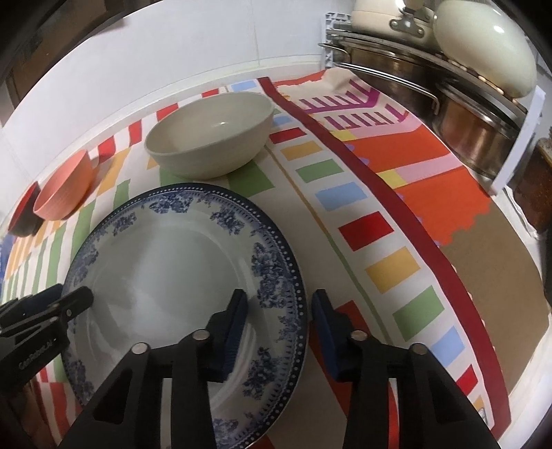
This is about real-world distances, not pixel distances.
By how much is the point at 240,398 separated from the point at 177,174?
6.53 inches

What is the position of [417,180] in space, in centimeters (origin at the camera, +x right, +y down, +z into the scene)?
(13.3, -5.4, 16.7)

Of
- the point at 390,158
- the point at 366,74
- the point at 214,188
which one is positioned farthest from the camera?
the point at 366,74

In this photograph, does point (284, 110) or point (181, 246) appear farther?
point (284, 110)

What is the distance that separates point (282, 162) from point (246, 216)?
0.077 metres

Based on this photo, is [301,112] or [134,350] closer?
[134,350]

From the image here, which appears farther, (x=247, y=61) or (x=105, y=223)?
(x=247, y=61)

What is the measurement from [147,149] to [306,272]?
0.514ft

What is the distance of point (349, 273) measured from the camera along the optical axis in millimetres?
125

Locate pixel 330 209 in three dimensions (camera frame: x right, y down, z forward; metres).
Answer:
(0.038, -0.021, 0.153)

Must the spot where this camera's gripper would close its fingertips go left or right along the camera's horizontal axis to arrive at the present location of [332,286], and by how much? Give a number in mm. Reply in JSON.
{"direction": "right", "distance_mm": 31}

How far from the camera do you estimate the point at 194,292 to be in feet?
0.407

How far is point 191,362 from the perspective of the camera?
0.060 m

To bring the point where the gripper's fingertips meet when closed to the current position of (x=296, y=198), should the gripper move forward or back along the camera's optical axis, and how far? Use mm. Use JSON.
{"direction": "forward", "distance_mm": 31}

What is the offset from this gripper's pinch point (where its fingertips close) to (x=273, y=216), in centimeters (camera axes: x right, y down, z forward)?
(-0.6, -5.2, 2.4)

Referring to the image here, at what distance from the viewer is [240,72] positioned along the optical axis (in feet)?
0.934

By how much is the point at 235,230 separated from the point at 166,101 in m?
0.306

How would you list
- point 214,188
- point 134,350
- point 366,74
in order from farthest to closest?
point 366,74 → point 214,188 → point 134,350

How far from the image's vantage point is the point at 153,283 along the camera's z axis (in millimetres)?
128

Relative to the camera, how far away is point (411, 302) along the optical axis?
0.110 meters

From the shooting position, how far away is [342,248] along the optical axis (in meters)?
0.135

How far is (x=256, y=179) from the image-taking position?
176 millimetres

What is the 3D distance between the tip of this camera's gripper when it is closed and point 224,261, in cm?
4.2

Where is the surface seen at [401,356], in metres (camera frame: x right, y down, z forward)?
(0.048, 0.047, 0.064)

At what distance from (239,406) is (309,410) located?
1.44 inches

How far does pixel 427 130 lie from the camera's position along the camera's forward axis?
0.687 ft

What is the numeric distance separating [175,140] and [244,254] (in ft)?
0.492
